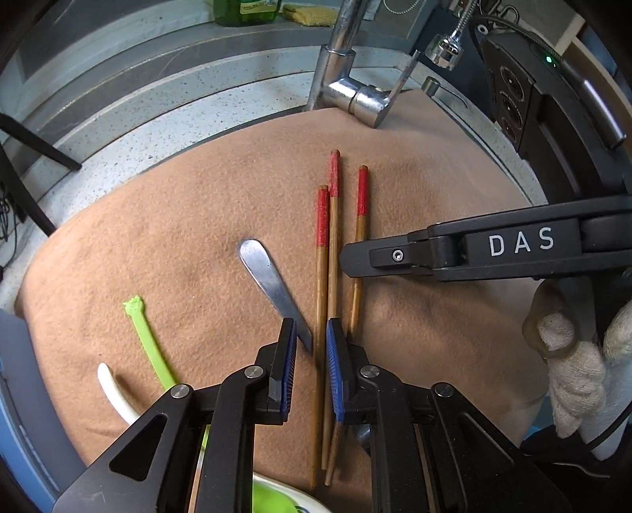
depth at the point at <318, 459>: 106 millimeters
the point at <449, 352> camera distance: 145 millimeters
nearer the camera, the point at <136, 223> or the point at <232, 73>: the point at <136, 223>
